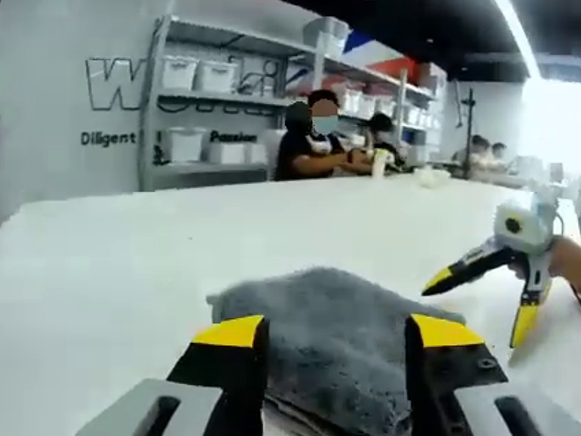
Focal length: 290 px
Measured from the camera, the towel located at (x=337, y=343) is 201 mm away.
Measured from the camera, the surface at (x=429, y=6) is 2540 mm away.
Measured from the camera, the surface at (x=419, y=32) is 3353 mm away.
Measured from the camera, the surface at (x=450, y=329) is 86 mm away.
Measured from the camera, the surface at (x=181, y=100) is 2452 mm away.
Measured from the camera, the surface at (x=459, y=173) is 2056 mm away.
